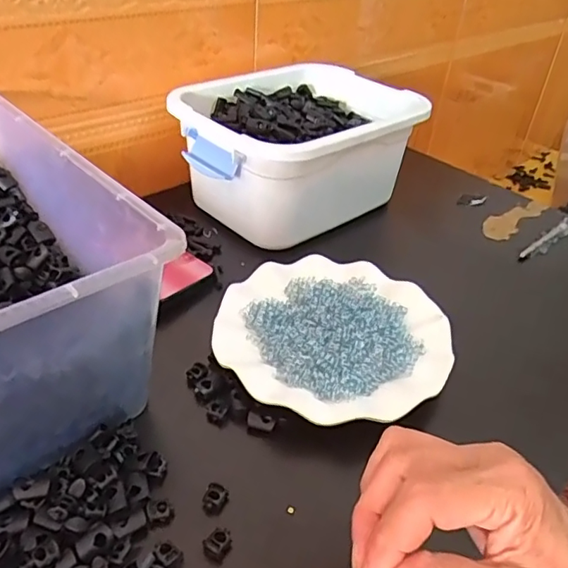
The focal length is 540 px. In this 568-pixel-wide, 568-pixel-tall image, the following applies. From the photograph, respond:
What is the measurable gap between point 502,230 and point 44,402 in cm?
50.9

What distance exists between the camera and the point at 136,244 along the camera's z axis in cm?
34.1

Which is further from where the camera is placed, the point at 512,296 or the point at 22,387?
the point at 512,296

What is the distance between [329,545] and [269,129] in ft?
1.245

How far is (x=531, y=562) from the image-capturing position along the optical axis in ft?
0.720

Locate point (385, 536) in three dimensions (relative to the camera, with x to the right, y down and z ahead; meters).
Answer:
(0.041, 0.102, 0.219)

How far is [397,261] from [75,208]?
36.6 cm

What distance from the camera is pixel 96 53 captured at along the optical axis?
0.510 m

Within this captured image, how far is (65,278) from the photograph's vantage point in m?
0.404

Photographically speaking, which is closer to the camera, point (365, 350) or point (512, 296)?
point (365, 350)

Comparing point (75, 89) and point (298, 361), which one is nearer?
point (298, 361)

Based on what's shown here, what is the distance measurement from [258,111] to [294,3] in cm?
16.1

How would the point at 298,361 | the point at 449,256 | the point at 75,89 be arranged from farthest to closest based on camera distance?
the point at 449,256 → the point at 75,89 → the point at 298,361

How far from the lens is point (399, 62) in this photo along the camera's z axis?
84.3 centimetres

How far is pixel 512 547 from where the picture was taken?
224 millimetres

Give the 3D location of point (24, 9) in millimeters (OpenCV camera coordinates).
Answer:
(-216, -228, 451)

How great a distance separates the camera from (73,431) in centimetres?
34.2

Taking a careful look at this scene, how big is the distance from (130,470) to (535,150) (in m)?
1.319

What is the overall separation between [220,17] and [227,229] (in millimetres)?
230

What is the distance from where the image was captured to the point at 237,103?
590 mm

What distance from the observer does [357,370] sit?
1.333 ft

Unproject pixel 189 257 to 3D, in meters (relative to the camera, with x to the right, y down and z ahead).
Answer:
(-0.088, -0.025, 0.508)

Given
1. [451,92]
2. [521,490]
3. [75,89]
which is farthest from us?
[451,92]
